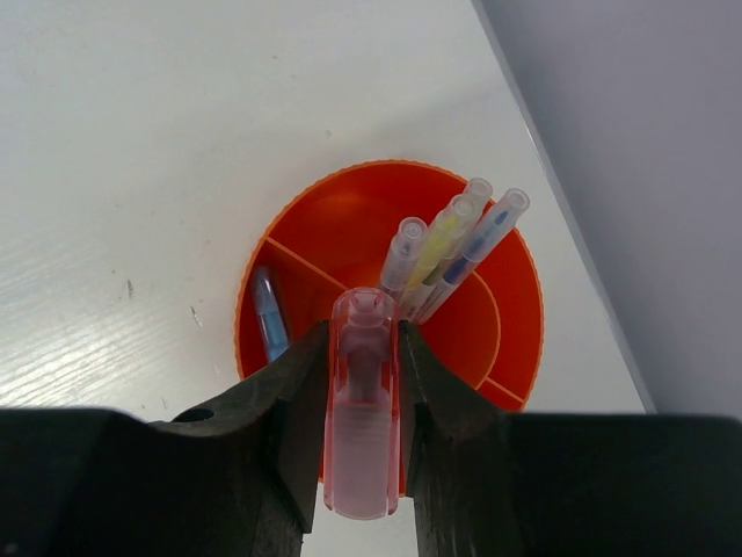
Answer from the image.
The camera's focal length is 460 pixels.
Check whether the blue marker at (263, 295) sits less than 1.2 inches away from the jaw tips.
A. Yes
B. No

B

